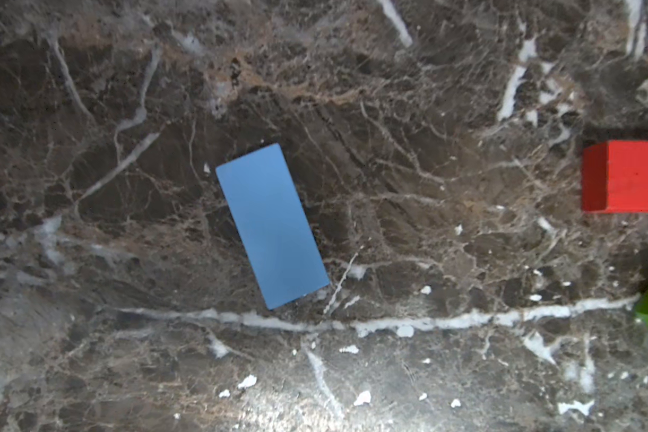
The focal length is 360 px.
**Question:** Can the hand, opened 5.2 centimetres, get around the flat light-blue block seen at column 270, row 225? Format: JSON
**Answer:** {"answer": true}

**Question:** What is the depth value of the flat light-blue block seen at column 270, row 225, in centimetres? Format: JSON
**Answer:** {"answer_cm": 15.0}

